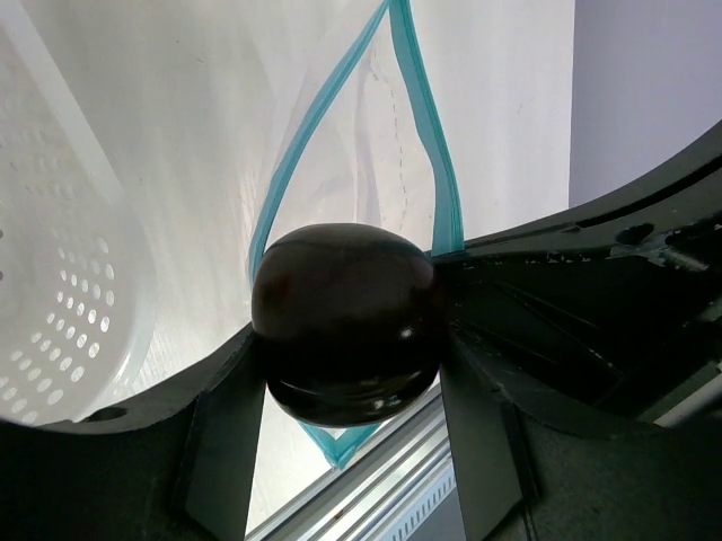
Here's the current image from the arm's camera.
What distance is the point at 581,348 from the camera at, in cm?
13.8
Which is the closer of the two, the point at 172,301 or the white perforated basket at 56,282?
white perforated basket at 56,282
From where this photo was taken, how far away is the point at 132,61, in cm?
24.4
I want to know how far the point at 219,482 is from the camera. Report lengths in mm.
87
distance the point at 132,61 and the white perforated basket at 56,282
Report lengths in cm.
12.9
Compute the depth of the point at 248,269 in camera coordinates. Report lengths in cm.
31.2
